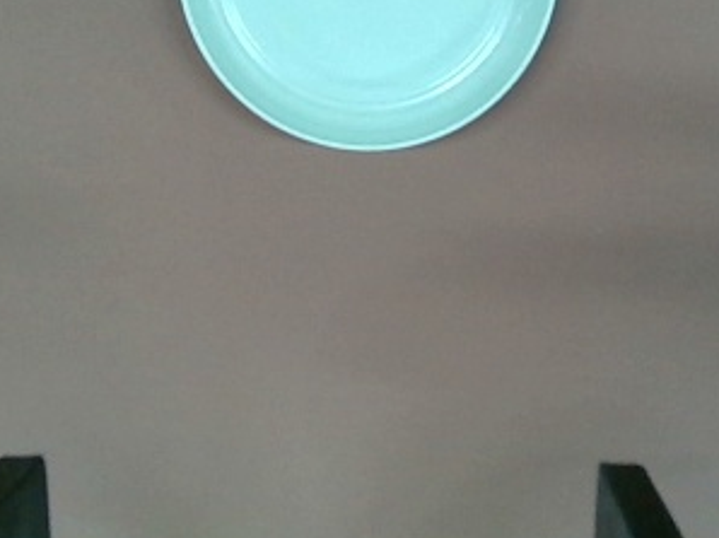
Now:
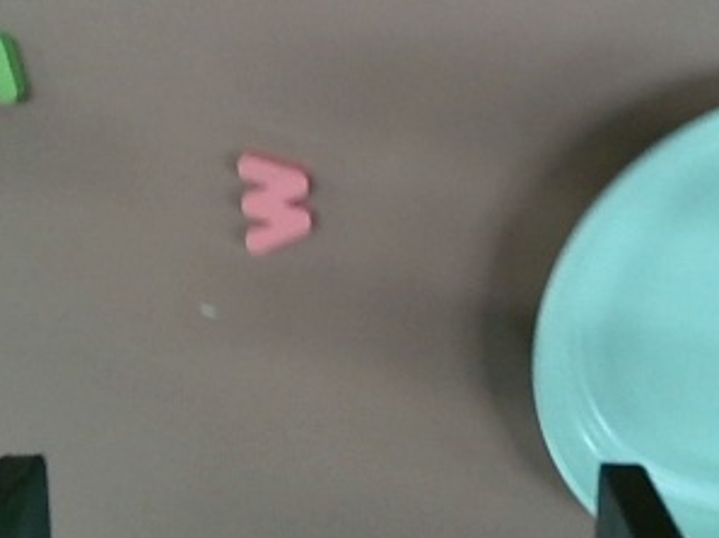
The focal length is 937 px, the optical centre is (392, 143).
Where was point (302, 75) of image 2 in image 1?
out of view
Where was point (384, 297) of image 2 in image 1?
[95, 2]
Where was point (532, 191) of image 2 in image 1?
out of view
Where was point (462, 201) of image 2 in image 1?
out of view
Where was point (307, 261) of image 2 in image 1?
out of view
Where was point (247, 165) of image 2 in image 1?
out of view
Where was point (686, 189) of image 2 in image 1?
out of view
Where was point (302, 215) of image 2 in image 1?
out of view
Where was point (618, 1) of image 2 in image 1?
out of view
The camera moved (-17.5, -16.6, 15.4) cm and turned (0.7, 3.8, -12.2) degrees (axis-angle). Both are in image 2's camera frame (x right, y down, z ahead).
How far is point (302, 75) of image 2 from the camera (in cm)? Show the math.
Match in image 1: out of view, so can't triangulate
Estimated depth ≈ 32.5 cm
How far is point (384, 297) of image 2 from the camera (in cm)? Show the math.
Match in image 1: (95, 2)
Lens distortion: small
Without the rotation = (95, 2) rotated by (-0.7, -3.8, 12.2) degrees = (63, -57)
Shift in y = -57 − 297 = -354 px
Pixels from centre = -57 − 143 = -200 px
Depth = (focal length × move down − pixels from centre × move ahead) / shift = (937 × (-16.6) − (-200) × 15.4) / (-354) = (-15554.2 − (-3080)) / (-354) = -12474.2 / (-354) = 35.2 cm
